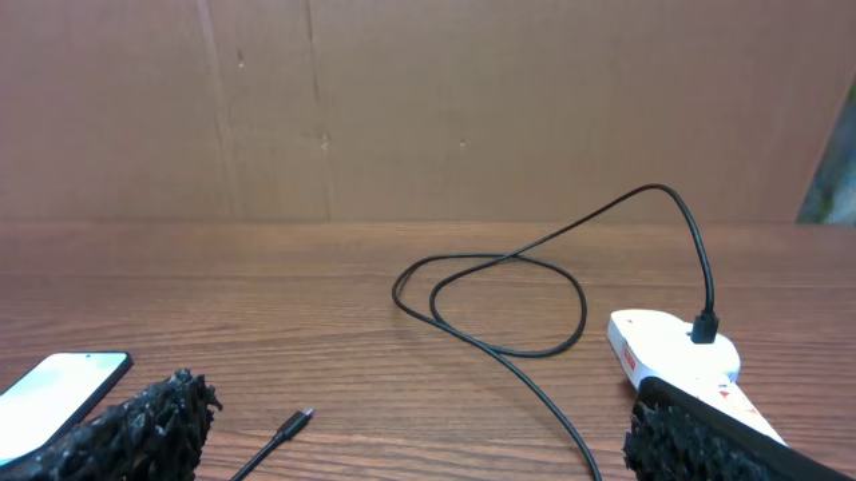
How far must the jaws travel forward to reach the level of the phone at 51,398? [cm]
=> 17.3
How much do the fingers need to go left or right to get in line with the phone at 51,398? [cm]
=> 28.5 left
